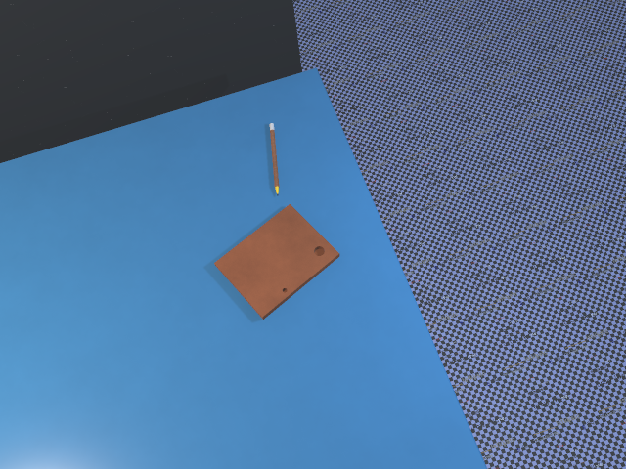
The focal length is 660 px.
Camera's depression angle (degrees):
63°
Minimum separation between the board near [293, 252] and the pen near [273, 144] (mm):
26mm
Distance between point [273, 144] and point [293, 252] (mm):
202mm
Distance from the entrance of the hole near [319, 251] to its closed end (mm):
9mm
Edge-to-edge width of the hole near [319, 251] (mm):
16mm
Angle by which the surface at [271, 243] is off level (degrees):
0°
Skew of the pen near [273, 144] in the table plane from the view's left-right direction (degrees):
84°
